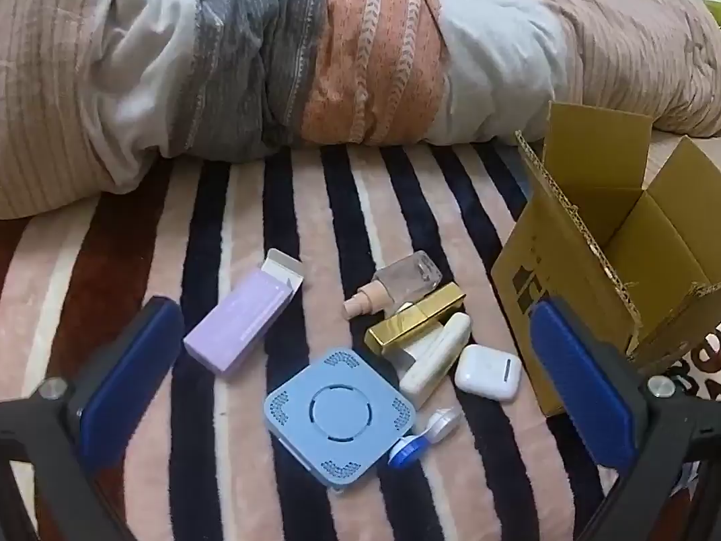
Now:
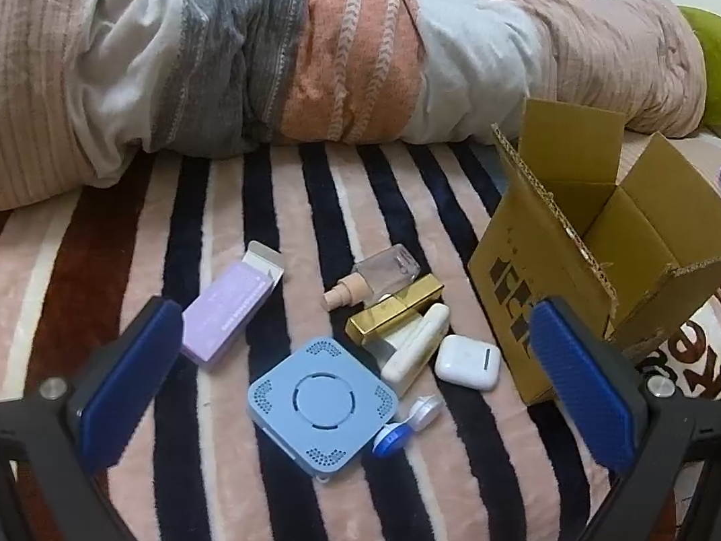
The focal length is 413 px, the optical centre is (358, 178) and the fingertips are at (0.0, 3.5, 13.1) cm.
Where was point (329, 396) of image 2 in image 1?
[346, 408]
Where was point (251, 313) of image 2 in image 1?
[269, 322]
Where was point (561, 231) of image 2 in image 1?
[584, 246]
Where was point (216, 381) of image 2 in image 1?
[233, 391]
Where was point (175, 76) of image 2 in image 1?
[191, 82]
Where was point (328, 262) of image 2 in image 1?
[349, 270]
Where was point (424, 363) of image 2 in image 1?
[443, 374]
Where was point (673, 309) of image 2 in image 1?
[698, 321]
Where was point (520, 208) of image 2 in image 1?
[543, 217]
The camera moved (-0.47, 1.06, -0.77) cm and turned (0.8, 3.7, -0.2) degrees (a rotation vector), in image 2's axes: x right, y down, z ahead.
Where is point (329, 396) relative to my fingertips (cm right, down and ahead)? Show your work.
Match in image 1: (346, 408)
Lens distortion: too large to triangulate
Depth ~ 24.7 cm
Right of the camera ~ -2.0 cm
Down from the camera ~ 14.6 cm
From the fingertips = (right, down, depth) - fingertips = (-2.0, 14.6, 24.7) - (0.0, 3.5, 13.1) = (-2.0, 11.1, 11.6) cm
Would closing now pinch that exact spot? no
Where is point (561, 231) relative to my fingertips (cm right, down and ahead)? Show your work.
Match in image 1: (584, 246)
Lens distortion: too large to triangulate
Depth ~ 21.6 cm
Right of the camera ~ 11.6 cm
Down from the camera ~ 3.0 cm
From the fingertips = (right, down, depth) - fingertips = (11.6, 3.0, 21.6) - (0.0, 3.5, 13.1) = (11.6, -0.5, 8.5) cm
Would closing now pinch that exact spot? no
